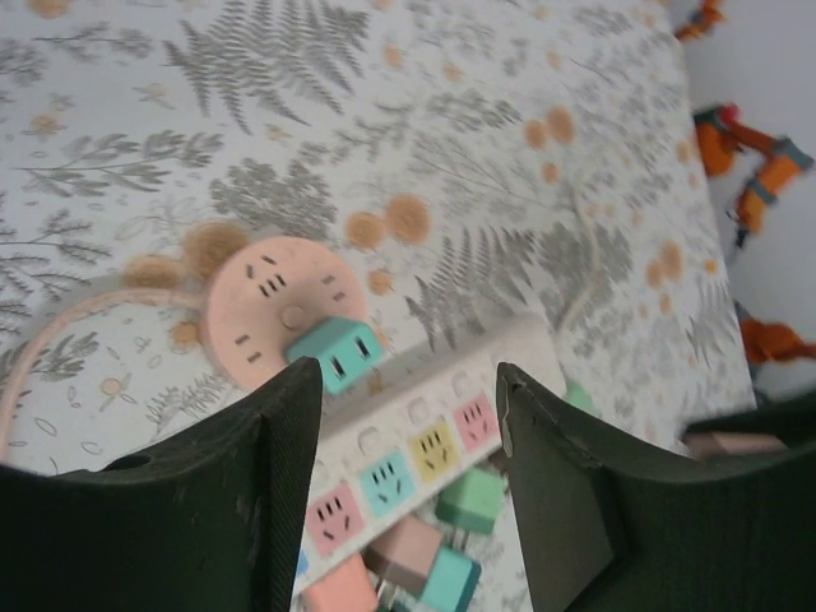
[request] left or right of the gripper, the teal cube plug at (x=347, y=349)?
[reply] left
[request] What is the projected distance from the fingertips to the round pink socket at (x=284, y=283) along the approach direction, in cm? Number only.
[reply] 12.5
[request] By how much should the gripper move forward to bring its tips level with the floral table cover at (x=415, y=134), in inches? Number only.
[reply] 11.1
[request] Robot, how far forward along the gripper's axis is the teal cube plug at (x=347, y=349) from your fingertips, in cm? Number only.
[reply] 7.6
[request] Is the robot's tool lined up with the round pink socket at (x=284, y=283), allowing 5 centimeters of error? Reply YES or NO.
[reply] NO.
